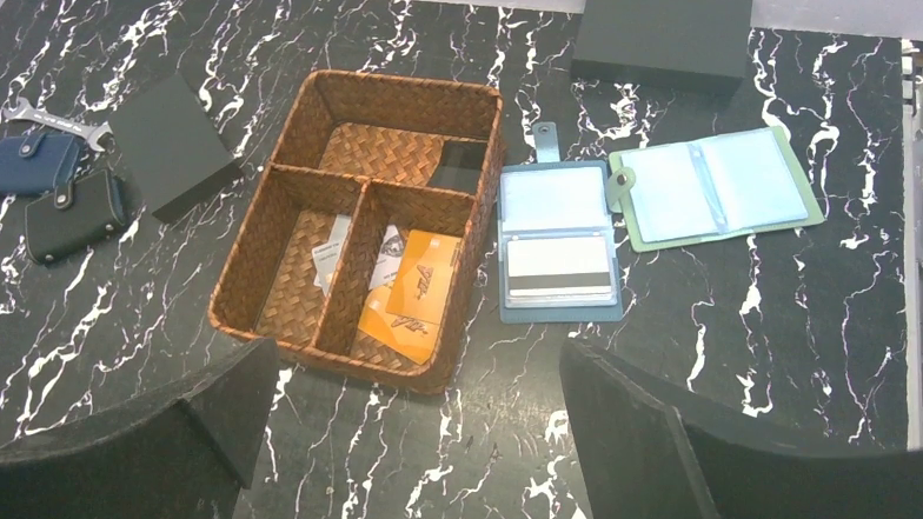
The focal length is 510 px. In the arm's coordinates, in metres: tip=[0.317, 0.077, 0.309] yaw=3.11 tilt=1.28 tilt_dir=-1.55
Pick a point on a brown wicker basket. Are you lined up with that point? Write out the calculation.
Brown wicker basket: pixel (370, 124)
Where the gripper would land if lowered vertically: (478, 445)
Offset right in the image ≈ -0.096 m
Offset up in the image ≈ 0.324 m
Image right, in the arm's axes = (cos(yaw), sin(yaw)) = (cos(3.11), sin(3.11)) = (-1.000, 0.032)
Image up, in the arm's axes = (-sin(yaw), cos(yaw)) = (-0.032, -1.000)
Move = offset right × image right + offset up × image up = -0.096 × (-1.000, 0.032) + 0.324 × (-0.032, -1.000) = (0.086, -0.327) m
Target = tip + move = (0.317, 0.077) + (0.086, -0.327) = (0.403, -0.250) m
Distance to move = √(0.086² + (-0.327)²) = 0.338 m
Lined up (within 0.02 m)? 0.338 ≥ 0.02, so no
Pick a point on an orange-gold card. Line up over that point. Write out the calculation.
Orange-gold card: pixel (422, 284)
Where the gripper would land if lowered vertically: (478, 445)
Offset right in the image ≈ -0.043 m
Offset up in the image ≈ 0.141 m
Image right, in the arm's axes = (cos(yaw), sin(yaw)) = (cos(3.11), sin(3.11)) = (-1.000, 0.032)
Image up, in the arm's axes = (-sin(yaw), cos(yaw)) = (-0.032, -1.000)
Move = offset right × image right + offset up × image up = -0.043 × (-1.000, 0.032) + 0.141 × (-0.032, -1.000) = (0.038, -0.142) m
Target = tip + move = (0.317, 0.077) + (0.038, -0.142) = (0.355, -0.065) m
Distance to move = √(0.038² + (-0.142)²) = 0.147 m
Lined up to begin with (within 0.02 m)? 0.147 ≥ 0.02, so no
